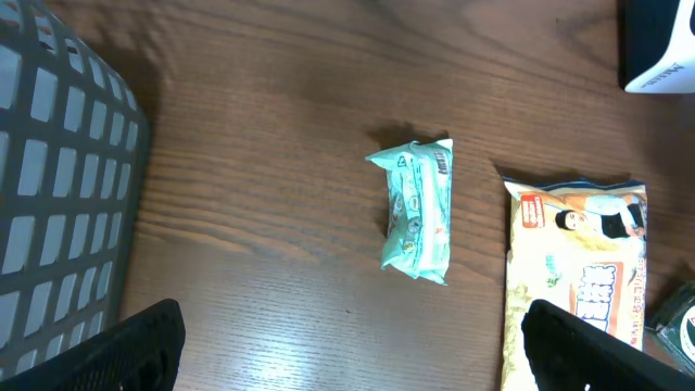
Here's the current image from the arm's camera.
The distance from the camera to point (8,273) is 162 mm.
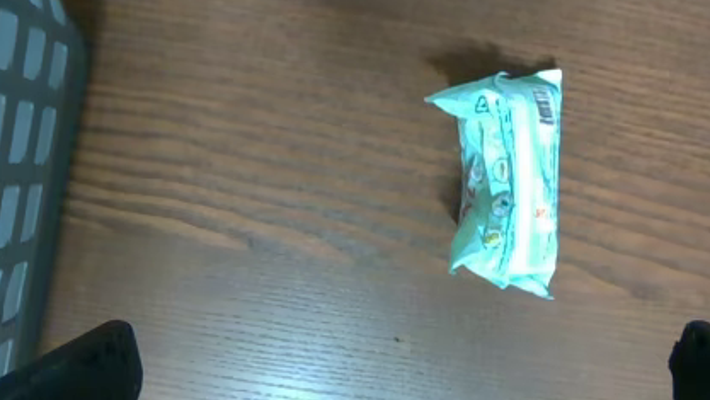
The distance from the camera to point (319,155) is 318 mm.
